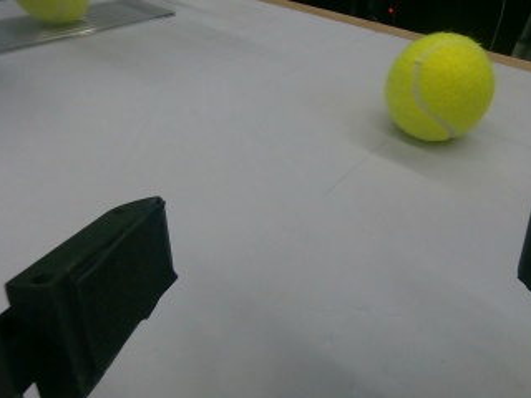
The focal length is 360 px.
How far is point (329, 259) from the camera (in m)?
0.16
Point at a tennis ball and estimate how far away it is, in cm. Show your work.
Pixel: (440, 73)
Edges: (385, 87), (493, 87)
Size in pixels = 493 - 385 = 108 px
Real size ≈ 6.2 cm
Distance = focal length · real size / size in pixels = 360 · 6.2 / 108 = 20.7 cm
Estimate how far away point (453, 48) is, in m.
0.20
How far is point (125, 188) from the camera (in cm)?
19.3
